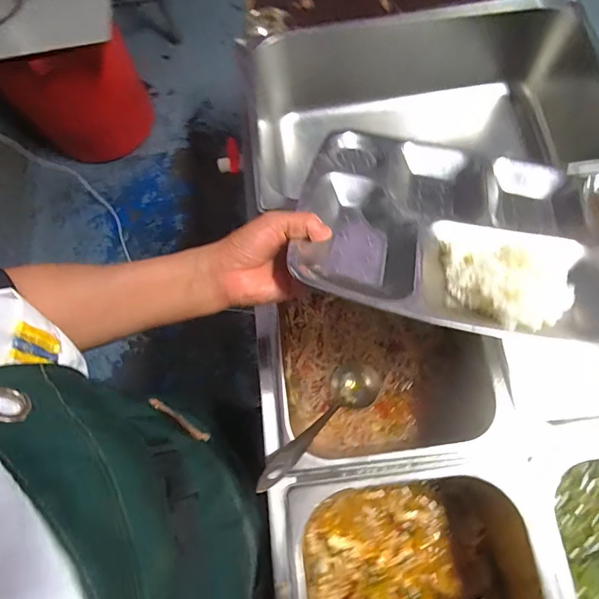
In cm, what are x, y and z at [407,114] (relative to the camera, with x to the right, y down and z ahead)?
(20.0, -34.0, 77.7)

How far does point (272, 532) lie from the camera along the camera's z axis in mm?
447

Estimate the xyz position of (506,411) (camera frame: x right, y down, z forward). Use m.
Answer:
(0.240, 0.130, 0.471)

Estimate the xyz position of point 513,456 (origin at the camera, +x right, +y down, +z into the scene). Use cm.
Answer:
(23.6, 17.3, 44.5)

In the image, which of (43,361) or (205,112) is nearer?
(43,361)

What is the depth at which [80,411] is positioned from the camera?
0.771ft

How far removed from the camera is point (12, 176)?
1.597 meters

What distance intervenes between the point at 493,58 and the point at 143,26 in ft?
5.389

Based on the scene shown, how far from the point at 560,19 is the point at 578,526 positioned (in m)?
0.716

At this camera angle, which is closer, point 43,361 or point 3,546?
point 3,546

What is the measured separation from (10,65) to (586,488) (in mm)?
1682

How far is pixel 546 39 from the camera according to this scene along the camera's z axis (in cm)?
65.5

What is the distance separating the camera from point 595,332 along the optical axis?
332 millimetres

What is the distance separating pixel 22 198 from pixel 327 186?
1.638 meters

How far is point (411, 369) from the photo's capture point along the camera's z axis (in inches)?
24.16

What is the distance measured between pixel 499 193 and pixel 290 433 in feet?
1.218

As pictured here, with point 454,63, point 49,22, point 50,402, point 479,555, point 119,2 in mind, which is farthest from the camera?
point 119,2

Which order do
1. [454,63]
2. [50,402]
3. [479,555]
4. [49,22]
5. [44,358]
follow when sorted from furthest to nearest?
[49,22] > [454,63] > [479,555] > [44,358] > [50,402]

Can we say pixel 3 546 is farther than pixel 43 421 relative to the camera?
No

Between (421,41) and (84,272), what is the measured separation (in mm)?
633

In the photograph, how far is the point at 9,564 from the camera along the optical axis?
0.570ft

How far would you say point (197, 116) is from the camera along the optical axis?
5.911 feet

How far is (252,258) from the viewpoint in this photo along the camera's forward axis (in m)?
0.375
